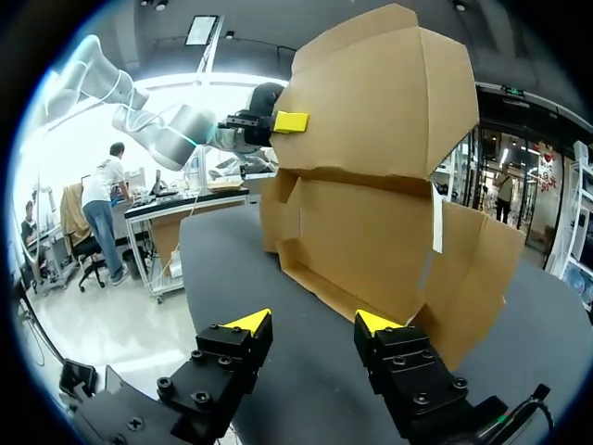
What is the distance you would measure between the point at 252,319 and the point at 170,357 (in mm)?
1203

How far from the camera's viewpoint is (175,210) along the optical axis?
3.502 ft

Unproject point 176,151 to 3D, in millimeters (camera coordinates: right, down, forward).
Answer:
(-293, -188, 319)

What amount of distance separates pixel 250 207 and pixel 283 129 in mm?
550

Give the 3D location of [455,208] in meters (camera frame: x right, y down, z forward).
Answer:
(0.114, -0.023, 0.122)

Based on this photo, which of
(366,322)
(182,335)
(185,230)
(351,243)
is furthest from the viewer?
(182,335)

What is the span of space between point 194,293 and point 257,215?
1.317 feet

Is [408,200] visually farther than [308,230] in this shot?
No

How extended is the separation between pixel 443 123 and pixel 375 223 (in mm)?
120

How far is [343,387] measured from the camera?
122mm

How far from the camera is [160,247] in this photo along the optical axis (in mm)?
1205

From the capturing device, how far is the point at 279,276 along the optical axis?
0.925 feet

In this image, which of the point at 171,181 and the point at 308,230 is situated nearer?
the point at 308,230

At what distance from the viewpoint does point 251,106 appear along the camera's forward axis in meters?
0.236

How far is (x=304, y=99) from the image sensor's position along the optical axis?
187mm

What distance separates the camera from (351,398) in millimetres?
112

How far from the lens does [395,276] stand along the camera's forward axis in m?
0.184

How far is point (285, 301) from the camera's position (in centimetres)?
22.8

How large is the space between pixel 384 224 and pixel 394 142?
0.084m

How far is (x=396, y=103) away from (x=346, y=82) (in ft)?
0.202

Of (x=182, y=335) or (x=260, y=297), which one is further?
(x=182, y=335)

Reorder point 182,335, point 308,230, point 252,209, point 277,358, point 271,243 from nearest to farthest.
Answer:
1. point 277,358
2. point 308,230
3. point 271,243
4. point 252,209
5. point 182,335

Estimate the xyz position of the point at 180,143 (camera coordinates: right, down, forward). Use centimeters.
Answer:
(-28.3, -20.4, 31.5)
